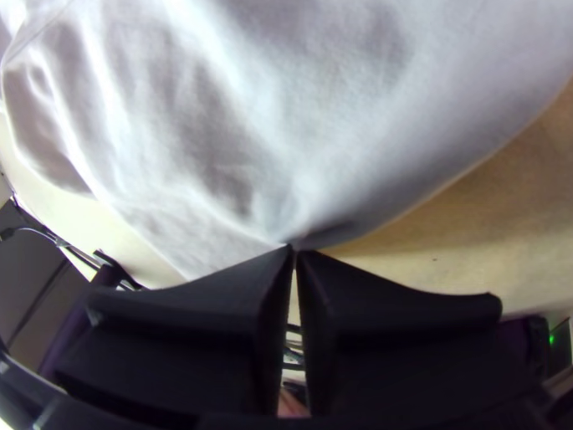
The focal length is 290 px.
Estimate depth: pixel (168, 49).
=> about 6.5 centimeters
Is pixel (360, 401) nearer to the point the photo was taken from than pixel (537, 220)?
=> yes
Is pixel (449, 269) farther from the camera than pixel (523, 176), or is it the other way around?
=> pixel (449, 269)
Let me know whether pixel (269, 258) is farther from the camera than 4 centimeters.
=> yes
